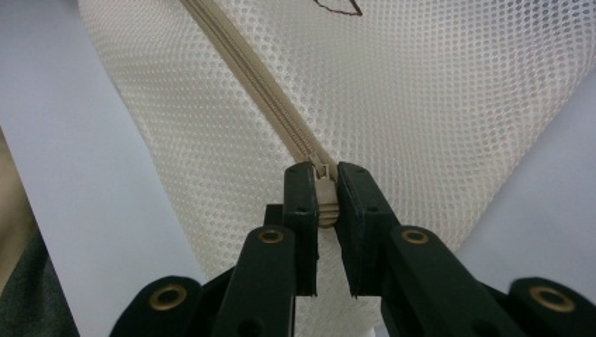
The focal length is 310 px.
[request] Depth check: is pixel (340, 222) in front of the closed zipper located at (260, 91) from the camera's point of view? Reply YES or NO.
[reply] YES.
